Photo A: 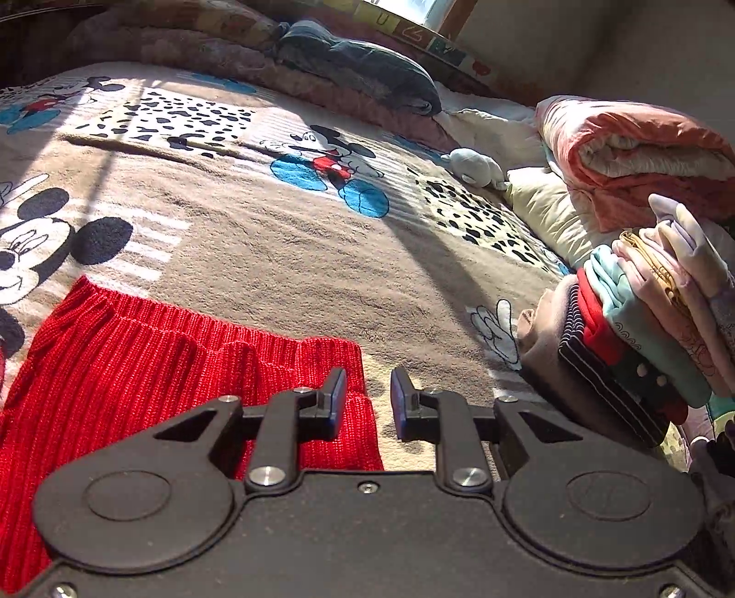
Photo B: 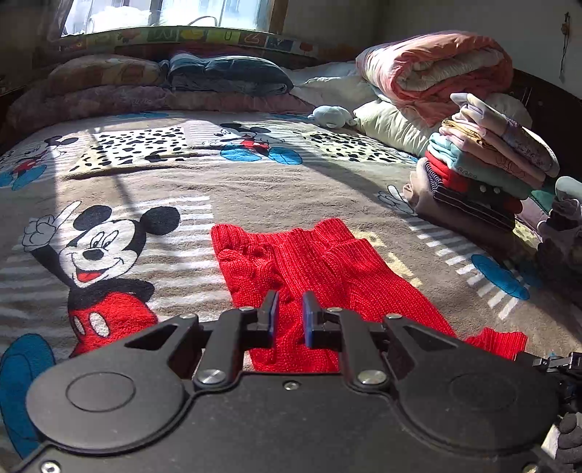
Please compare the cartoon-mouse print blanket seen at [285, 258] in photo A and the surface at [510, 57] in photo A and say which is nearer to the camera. The cartoon-mouse print blanket seen at [285, 258] in photo A
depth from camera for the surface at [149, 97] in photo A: 50.0 centimeters
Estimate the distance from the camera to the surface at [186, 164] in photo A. 35.8 centimeters
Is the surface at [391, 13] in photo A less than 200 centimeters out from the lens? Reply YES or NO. YES
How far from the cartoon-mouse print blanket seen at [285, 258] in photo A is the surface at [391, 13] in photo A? 135.4 centimeters
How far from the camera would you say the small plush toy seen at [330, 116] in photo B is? 94.8 centimeters
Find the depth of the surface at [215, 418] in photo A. 8.1 centimeters
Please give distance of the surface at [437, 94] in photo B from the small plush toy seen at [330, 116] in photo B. 41.4 centimeters
